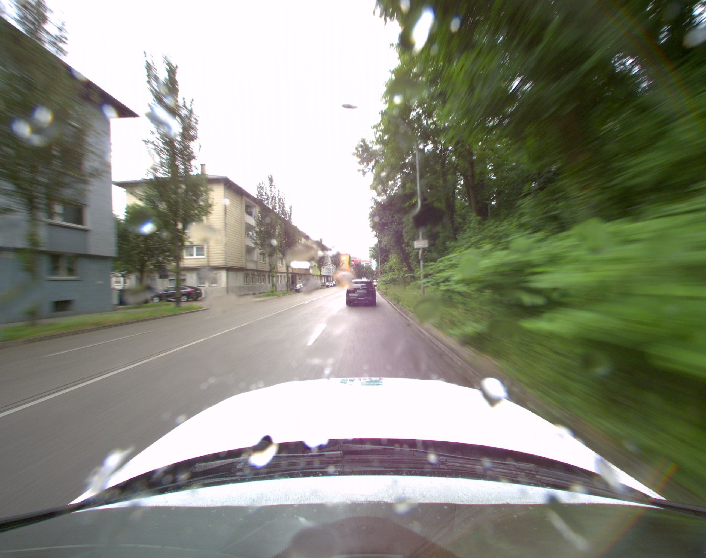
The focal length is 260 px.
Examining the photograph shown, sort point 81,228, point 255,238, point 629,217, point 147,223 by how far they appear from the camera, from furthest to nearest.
point 255,238, point 147,223, point 81,228, point 629,217

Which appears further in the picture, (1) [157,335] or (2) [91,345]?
(1) [157,335]

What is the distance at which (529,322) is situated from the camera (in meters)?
2.62

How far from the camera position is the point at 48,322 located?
10271 mm

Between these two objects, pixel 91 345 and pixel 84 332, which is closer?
pixel 91 345

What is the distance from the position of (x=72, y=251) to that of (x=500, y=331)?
19.8 metres

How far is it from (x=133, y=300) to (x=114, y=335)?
1469 centimetres

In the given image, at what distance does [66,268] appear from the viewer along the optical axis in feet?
45.1

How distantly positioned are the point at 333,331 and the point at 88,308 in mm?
15669

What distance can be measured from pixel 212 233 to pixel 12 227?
17742 millimetres

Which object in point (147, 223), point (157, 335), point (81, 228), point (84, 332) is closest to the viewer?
point (157, 335)

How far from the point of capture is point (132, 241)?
17.7 meters

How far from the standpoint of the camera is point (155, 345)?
6.84 m

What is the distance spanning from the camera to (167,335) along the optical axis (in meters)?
8.30

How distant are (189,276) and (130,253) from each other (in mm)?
12198

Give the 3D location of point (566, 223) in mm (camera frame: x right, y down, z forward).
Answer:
(5844, -1506, 7417)

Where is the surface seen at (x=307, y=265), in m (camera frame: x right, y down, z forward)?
(-12.61, -2.96, 65.98)

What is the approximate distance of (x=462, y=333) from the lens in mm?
4966

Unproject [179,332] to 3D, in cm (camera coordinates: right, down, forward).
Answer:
(-595, 180, 881)

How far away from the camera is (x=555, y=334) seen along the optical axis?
219cm

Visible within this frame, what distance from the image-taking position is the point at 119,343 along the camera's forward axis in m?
7.31

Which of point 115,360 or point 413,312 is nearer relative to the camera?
point 115,360

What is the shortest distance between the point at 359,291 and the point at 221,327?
756 cm
